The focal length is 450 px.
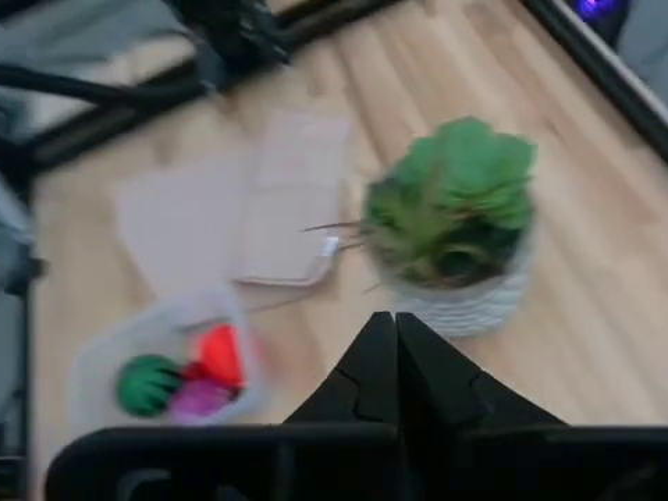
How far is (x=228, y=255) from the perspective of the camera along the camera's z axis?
521mm

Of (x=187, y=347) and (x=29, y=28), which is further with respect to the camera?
(x=29, y=28)

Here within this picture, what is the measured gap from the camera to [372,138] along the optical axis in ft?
1.77

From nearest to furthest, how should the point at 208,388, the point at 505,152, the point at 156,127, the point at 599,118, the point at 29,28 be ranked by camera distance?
1. the point at 505,152
2. the point at 208,388
3. the point at 599,118
4. the point at 156,127
5. the point at 29,28

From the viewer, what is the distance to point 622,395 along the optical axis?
359mm

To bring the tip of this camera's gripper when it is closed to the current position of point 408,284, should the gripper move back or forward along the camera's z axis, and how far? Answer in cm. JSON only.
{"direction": "forward", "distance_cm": 21.4}

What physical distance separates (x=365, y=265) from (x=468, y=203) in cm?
19.5

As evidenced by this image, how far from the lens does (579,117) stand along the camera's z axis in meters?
0.48

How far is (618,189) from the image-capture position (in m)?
0.43

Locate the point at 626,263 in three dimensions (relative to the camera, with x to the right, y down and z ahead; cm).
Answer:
(26.9, 1.2, 40.1)

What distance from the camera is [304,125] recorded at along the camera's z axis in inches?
22.40

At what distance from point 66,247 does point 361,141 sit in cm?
40.7

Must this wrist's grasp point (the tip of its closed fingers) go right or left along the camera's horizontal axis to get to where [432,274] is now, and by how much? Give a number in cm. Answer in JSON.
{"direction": "right", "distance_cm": 5.3}

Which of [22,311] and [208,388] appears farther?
[22,311]

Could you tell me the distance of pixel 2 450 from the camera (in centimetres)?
47.1

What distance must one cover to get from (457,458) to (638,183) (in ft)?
1.55

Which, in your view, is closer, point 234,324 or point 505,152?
point 505,152

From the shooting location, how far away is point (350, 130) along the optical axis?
555 millimetres

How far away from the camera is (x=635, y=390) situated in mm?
358

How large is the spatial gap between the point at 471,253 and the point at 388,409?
24.9 centimetres

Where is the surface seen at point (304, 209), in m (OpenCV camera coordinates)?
(-0.033, -0.046, 0.516)

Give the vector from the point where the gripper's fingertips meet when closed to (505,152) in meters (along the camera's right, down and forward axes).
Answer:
(0.104, -0.088, 0.204)

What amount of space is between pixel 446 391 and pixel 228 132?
59.3cm

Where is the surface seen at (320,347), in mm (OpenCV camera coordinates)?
(-13, 96, 451)

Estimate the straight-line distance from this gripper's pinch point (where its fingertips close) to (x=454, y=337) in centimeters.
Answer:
32.2

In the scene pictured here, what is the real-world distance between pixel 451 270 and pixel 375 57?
392 mm

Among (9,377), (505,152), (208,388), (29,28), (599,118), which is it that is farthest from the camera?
(29,28)
